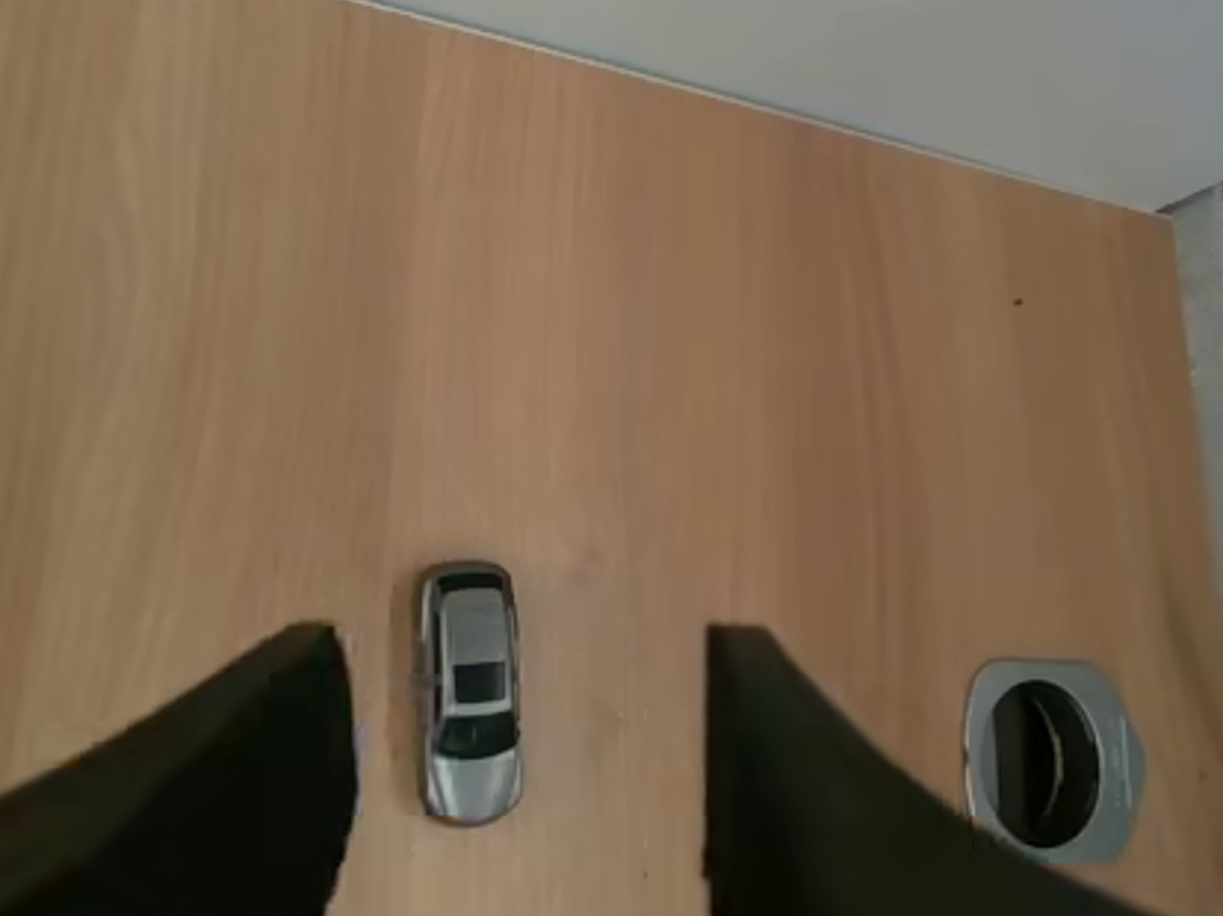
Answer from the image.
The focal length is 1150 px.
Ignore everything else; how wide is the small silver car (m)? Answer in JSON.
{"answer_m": 0.023}
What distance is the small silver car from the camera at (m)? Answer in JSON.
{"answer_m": 0.296}
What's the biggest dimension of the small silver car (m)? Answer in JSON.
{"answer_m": 0.067}
